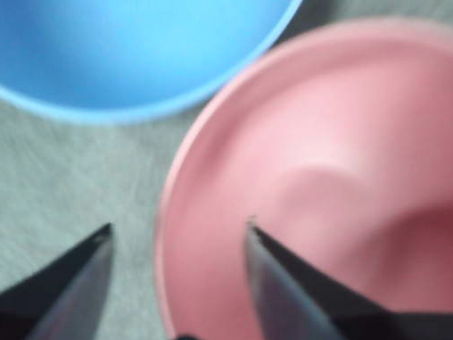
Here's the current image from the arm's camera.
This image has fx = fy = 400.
left-right and up-down from the gripper axis to the blue bowl at (x=86, y=32): left: 4.5 cm / up: 5.8 cm
depth to the blue bowl at (x=86, y=32): 19.6 cm
